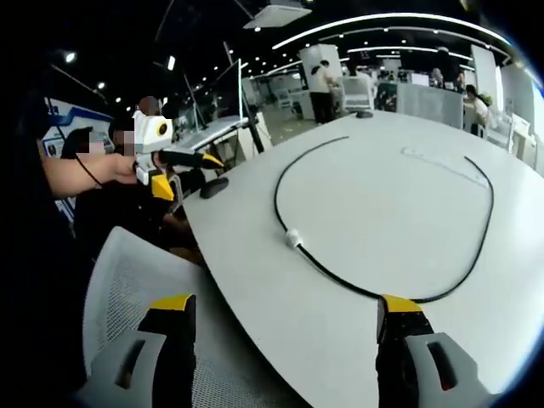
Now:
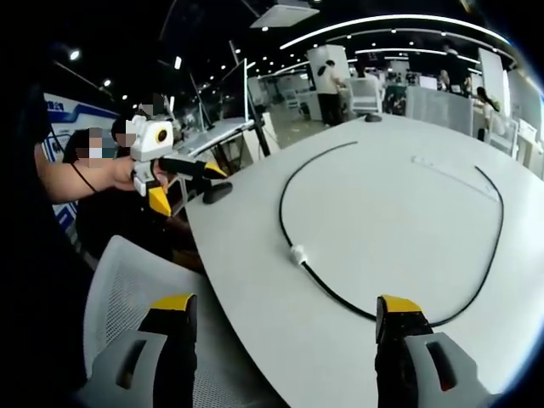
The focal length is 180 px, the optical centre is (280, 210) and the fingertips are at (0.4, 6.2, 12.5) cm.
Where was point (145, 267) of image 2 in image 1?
[146, 259]
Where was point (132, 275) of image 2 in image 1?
[132, 268]
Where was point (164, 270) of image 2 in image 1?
[164, 262]
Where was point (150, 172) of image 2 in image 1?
[151, 162]
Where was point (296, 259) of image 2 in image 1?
[292, 243]
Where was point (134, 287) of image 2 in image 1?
[134, 282]
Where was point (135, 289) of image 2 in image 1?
[135, 284]
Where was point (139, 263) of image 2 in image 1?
[140, 254]
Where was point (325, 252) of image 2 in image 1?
[319, 239]
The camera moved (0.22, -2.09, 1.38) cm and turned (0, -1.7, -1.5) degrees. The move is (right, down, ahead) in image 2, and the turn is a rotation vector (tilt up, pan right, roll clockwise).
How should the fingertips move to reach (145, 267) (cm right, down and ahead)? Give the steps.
In image 1: (146, 259)
Lens distortion: too large to triangulate
Depth by eye: about 23.6 cm
Right of the camera: about -23.3 cm
Down from the camera: about 9.8 cm
From the fingertips = (right, down, depth) - fingertips = (-23.3, 9.8, 23.6) - (0.4, 6.2, 12.5) = (-23.7, 3.6, 11.1) cm
Would closing now pinch that exact spot? no
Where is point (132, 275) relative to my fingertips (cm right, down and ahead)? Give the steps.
In image 1: (132, 268)
Lens distortion: too large to triangulate
Depth by eye: about 19.7 cm
Right of the camera: about -23.3 cm
Down from the camera: about 10.2 cm
From the fingertips = (right, down, depth) - fingertips = (-23.3, 10.2, 19.7) - (0.4, 6.2, 12.5) = (-23.7, 4.0, 7.2) cm
Would closing now pinch that exact spot? no
